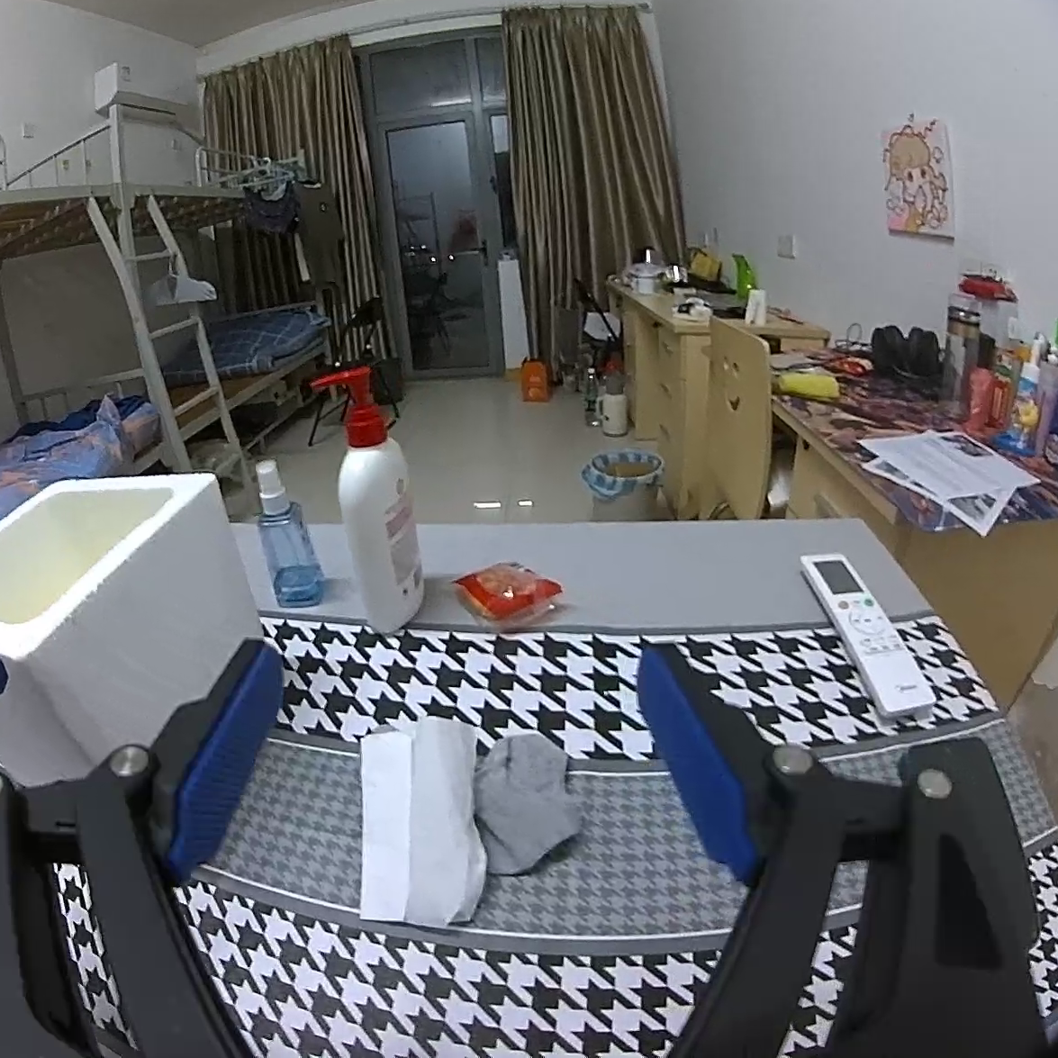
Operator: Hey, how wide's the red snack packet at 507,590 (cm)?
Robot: Roughly 6.7 cm.
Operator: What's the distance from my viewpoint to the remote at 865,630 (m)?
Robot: Roughly 0.319 m.
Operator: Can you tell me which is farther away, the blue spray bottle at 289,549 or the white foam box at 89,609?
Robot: The blue spray bottle.
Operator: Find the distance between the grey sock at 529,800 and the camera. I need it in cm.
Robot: Roughly 25.3 cm.
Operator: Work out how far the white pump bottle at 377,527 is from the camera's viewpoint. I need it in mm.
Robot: Roughly 382 mm.
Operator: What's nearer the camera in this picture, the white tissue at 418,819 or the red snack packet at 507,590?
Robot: The white tissue.
